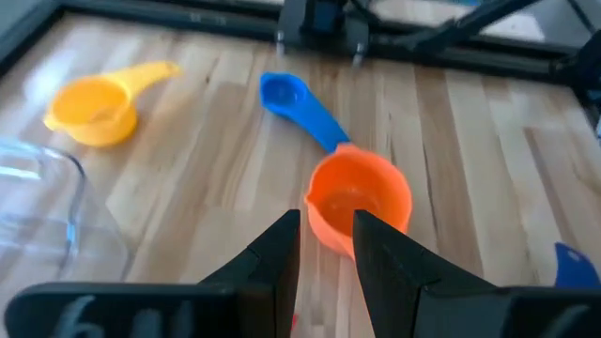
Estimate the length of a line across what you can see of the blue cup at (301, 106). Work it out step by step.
True size: about 12.5 cm
Edge pixels: (260, 78), (348, 139)
Apparent size = sqrt((348 - 260)^2 + (139 - 78)^2) = 107 px
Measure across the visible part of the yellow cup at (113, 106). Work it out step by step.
True size: about 7.6 cm
Edge pixels: (106, 72), (122, 141)
Apparent size = sqrt((122 - 106)^2 + (141 - 72)^2) = 71 px
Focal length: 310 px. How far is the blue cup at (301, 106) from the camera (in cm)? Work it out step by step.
Depth = focal length * true size / apparent size = 310 * 12.5 / 107 = 36.2 cm
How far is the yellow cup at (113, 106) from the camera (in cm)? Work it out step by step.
Depth = focal length * true size / apparent size = 310 * 7.6 / 71 = 33.2 cm
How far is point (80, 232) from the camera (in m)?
0.268
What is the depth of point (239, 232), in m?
0.281
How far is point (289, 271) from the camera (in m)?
0.075
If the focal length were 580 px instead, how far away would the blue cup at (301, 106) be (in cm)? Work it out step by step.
Depth = focal length * true size / apparent size = 580 * 12.5 / 107 = 67.8 cm
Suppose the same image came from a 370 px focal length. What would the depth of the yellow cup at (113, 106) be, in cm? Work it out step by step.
Depth = focal length * true size / apparent size = 370 * 7.6 / 71 = 39.6 cm
